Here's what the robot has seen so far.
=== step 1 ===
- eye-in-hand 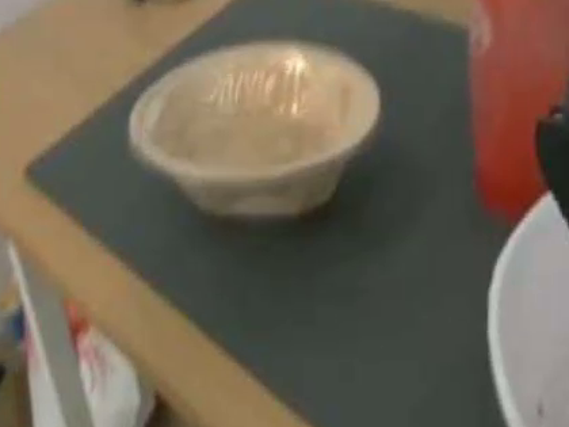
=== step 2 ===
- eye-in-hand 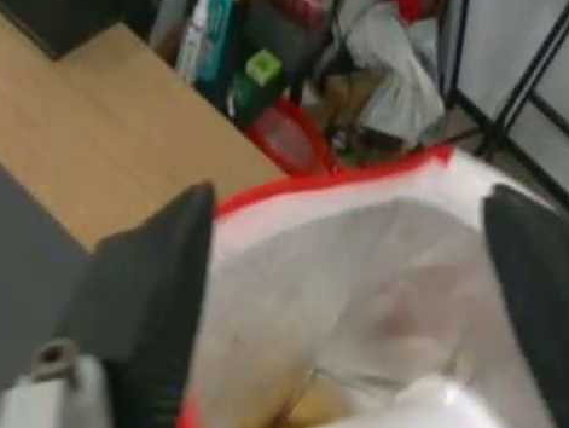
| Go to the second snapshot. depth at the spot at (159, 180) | 63.2 centimeters |
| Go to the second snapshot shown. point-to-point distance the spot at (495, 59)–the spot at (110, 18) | 275.2 centimeters |
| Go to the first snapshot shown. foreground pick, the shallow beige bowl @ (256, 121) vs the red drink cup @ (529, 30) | the red drink cup |
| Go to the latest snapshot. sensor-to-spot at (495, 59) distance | 308.4 centimeters |
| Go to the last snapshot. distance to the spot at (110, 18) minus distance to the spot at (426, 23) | -162.8 centimeters |
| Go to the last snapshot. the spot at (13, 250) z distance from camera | 51.2 centimeters |
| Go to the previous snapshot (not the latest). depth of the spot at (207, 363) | 47.4 centimeters |
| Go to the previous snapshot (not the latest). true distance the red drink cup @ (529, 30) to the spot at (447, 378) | 17.8 centimeters |
